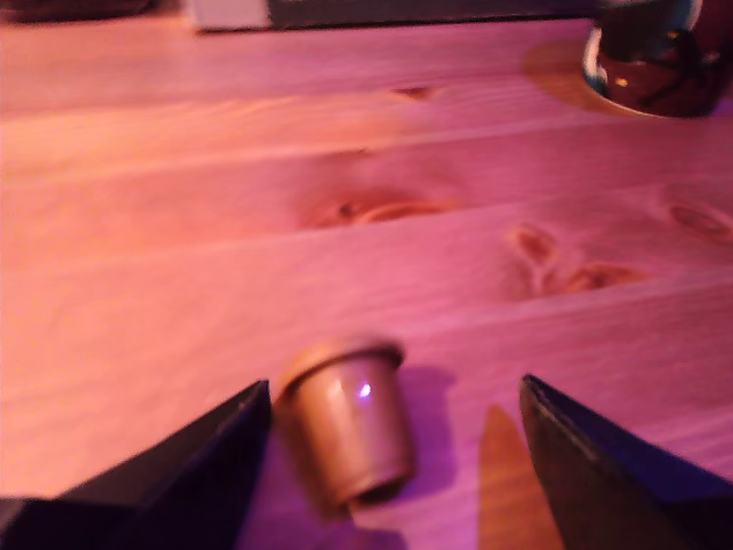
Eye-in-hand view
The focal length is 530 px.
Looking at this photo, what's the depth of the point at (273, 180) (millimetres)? approx. 201 millimeters
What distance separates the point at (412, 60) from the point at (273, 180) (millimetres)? approx. 122 millimeters
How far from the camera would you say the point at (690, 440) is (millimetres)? approx. 136 millimeters
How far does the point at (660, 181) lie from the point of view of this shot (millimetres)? approx. 214 millimeters
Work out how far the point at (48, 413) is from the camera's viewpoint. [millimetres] approx. 132 millimeters
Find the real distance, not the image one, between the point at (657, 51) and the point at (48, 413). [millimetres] approx. 262 millimeters
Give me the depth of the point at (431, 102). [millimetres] approx. 248 millimeters
